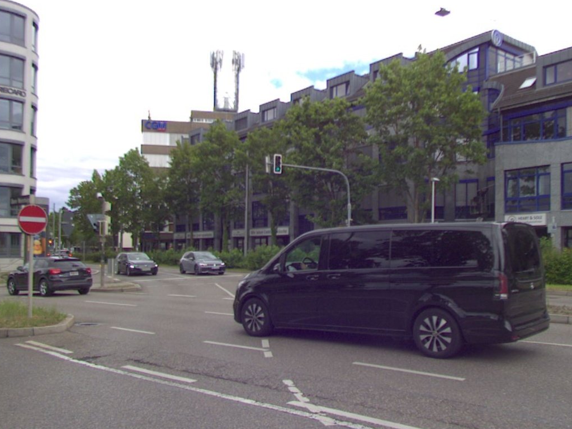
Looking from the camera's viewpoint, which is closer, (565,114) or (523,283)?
(523,283)

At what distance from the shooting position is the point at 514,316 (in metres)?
6.76

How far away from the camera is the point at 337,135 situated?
42218mm

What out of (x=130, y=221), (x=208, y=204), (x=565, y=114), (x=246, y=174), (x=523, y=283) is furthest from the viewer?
(x=130, y=221)

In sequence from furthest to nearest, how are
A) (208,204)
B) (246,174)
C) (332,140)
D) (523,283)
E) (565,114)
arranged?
(208,204) → (246,174) → (332,140) → (565,114) → (523,283)

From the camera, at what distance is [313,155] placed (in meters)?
41.7

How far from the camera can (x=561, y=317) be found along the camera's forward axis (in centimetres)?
639

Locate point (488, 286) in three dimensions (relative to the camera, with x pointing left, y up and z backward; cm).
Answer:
(-257, -88, -702)

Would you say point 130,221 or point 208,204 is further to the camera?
point 130,221

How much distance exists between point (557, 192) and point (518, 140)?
10323 millimetres

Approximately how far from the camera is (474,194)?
139 ft

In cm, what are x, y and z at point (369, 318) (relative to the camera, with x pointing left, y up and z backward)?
(-124, -149, -814)

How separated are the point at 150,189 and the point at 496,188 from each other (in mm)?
41552

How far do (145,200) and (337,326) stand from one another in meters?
74.5

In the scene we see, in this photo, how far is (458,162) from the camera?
1385 inches

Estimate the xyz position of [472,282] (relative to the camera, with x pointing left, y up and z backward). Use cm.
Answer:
(-244, -87, -727)

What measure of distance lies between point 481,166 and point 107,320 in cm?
3513

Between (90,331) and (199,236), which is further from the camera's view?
(199,236)

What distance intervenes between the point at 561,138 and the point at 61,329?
32018mm

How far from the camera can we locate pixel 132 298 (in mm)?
20078

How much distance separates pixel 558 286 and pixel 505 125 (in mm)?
33433

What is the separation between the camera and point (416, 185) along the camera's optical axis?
3817 centimetres

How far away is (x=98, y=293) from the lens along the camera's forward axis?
69.6 feet
